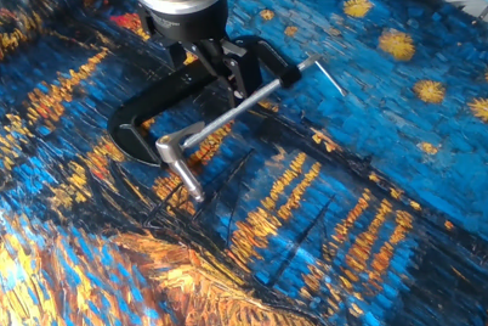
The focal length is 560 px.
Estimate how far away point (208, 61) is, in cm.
56.3
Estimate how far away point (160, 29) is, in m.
0.52
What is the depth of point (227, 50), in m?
0.54
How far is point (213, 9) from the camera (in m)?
0.51
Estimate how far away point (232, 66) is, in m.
0.54
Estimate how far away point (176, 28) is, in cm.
51.1
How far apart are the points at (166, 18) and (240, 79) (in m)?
0.09
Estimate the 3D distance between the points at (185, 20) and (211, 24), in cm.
2.9
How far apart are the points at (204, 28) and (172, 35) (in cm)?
3.1
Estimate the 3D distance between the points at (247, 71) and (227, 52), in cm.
2.6
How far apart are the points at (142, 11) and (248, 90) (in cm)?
14.0
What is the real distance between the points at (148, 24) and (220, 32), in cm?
11.1
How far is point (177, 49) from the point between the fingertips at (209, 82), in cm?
5.1
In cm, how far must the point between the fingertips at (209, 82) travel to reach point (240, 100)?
5.8
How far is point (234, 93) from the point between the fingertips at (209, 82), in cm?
5.9
